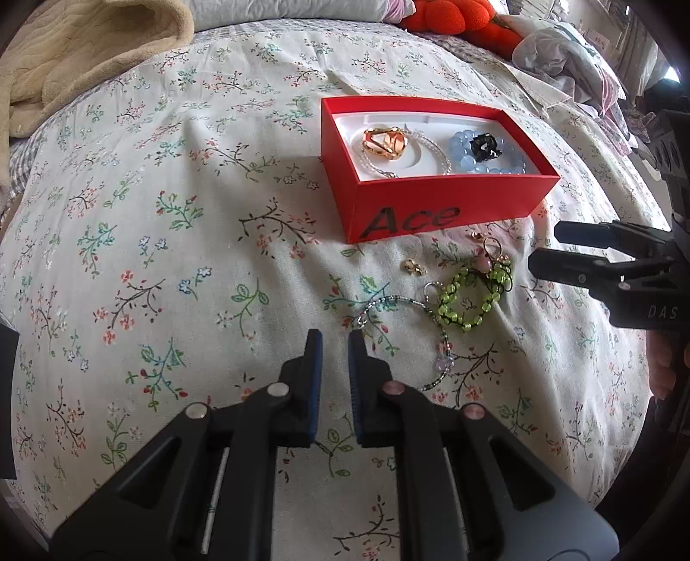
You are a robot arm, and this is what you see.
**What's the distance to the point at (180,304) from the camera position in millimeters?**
139

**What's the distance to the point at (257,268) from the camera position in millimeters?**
154

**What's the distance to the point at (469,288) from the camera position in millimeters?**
161

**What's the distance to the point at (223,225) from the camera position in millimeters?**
164

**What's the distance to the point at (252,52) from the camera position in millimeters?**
276

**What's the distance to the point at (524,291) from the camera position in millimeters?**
157

